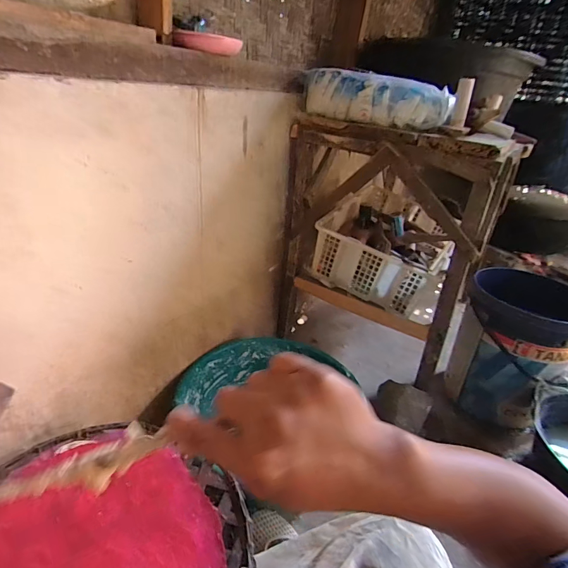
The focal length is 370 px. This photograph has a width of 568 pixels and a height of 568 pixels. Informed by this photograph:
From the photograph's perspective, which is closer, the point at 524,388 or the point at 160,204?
the point at 160,204

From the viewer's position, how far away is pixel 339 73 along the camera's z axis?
3.193 feet

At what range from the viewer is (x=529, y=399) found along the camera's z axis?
0.99m

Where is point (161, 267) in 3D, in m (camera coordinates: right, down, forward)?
(-0.252, -0.033, 0.767)

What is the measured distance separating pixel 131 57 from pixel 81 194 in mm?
237

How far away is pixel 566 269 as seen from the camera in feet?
6.30

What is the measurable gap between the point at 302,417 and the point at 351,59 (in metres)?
1.51

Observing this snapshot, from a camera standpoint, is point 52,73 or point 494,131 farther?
point 494,131

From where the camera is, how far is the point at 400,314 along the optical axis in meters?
1.07

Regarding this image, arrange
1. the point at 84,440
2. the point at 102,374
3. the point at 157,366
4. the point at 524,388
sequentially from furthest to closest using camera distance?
the point at 524,388 → the point at 157,366 → the point at 102,374 → the point at 84,440

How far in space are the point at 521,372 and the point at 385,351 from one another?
482 mm

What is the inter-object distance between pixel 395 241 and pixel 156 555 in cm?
105.9

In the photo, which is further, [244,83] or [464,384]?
[464,384]

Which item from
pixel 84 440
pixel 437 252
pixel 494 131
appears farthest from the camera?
pixel 437 252

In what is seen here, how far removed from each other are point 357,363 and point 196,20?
1.10 metres

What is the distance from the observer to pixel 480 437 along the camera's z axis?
1112 millimetres

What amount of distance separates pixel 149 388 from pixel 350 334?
2.608 ft

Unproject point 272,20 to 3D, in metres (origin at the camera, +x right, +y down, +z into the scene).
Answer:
(-0.031, -0.747, 1.058)

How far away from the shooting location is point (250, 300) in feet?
3.70

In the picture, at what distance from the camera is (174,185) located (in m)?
0.74

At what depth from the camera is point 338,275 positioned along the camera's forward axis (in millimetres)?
1098

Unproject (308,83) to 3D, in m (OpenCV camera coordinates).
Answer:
(0.069, -0.553, 1.031)

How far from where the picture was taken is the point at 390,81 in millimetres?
914
